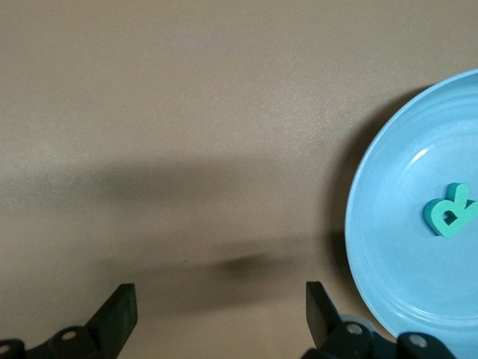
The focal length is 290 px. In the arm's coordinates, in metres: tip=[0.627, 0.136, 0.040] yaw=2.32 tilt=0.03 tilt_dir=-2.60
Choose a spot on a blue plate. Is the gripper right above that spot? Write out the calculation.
Blue plate: pixel (415, 276)
Spot straight below the gripper: (224, 258)
Error right in the image ≈ 0.137 m
Error up in the image ≈ -0.016 m
Image right, in the arm's axes = (cos(yaw), sin(yaw)) = (cos(2.32), sin(2.32)) = (-0.681, 0.732)
Image up, in the arm's axes = (-sin(yaw), cos(yaw)) = (-0.732, -0.681)
Move = error right × image right + error up × image up = 0.137 × (-0.681, 0.732) + (-0.016) × (-0.732, -0.681) = (-0.082, 0.111) m
New position = tip + move = (0.627, 0.136) + (-0.082, 0.111) = (0.545, 0.247) m
Distance to move = √((-0.082)² + 0.111²) = 0.138 m
Lined up (within 0.02 m)? 0.138 ≥ 0.02, so no
